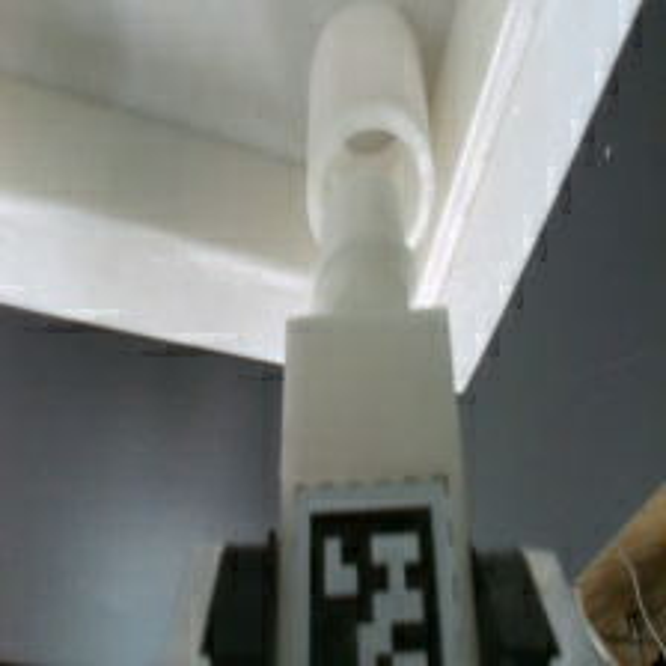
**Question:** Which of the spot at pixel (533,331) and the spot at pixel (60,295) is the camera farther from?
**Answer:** The spot at pixel (533,331)

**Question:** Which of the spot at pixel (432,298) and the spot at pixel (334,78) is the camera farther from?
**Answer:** The spot at pixel (432,298)

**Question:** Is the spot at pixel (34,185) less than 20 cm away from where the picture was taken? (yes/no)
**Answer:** Yes

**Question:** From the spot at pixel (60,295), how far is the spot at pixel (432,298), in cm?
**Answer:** 10.8 cm

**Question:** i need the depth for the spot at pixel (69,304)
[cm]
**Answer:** 13.7 cm

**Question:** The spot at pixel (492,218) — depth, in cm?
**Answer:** 12.5 cm

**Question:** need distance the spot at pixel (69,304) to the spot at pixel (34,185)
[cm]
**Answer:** 2.2 cm

